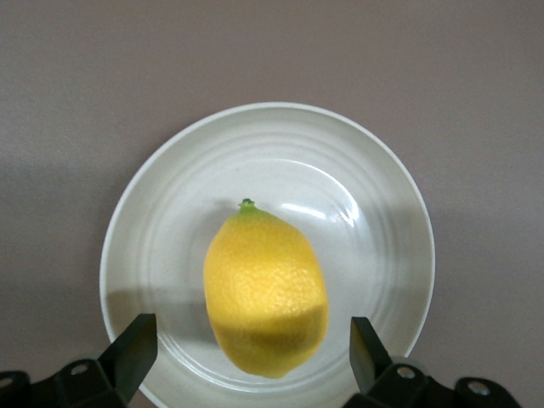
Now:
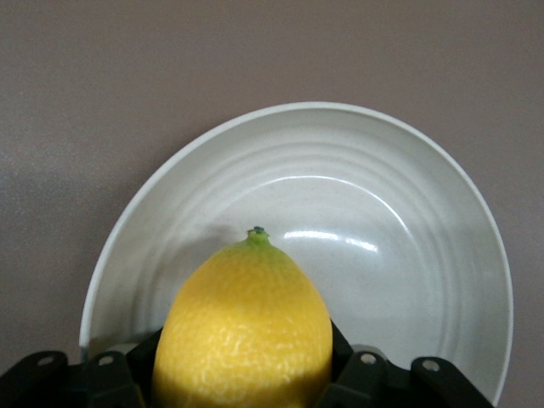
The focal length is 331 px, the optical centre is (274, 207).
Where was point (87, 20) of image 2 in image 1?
[121, 45]
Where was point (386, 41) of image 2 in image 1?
[356, 46]
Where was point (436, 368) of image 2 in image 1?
on the gripper
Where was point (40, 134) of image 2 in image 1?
[92, 132]
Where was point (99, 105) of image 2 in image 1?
[133, 109]
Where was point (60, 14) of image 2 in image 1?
[102, 42]
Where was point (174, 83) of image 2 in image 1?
[187, 90]
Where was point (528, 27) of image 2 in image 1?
[483, 27]
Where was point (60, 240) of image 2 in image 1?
[109, 209]
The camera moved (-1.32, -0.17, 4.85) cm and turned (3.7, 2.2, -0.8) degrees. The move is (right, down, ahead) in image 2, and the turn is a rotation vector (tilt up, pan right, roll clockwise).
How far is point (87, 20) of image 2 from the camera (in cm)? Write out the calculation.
Match in image 1: (121, 45)
Lens distortion: small
With the camera's turn undone = (121, 45) rotated by (-3.7, -2.2, 0.8) degrees = (112, 66)
Parallax in y = 66 - 20 = 46 px
Pixels from centre = 66 - 207 = -141 px
Depth = (focal length * move down - pixels from centre * move ahead) / parallax = (331 * (-0.17) - (-141) * 4.85) / 46 = (-56.27 - (-683.85)) / 46 = 627.58 / 46 = 13.6 cm
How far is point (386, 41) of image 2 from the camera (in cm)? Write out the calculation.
Match in image 1: (356, 46)
Lens distortion: small
With the camera's turn undone = (356, 46) rotated by (-3.7, -2.2, 0.8) degrees = (343, 74)
Parallax in x = 343 - 386 = -43 px
Pixels from centre = 343 - 274 = 69 px
Depth = (focal length * move right - pixels from centre * move ahead) / parallax = (331 * (-1.32) - 69 * 4.85) / (-43) = (-436.92 - 334.65) / (-43) = -771.57 / (-43) = 17.9 cm
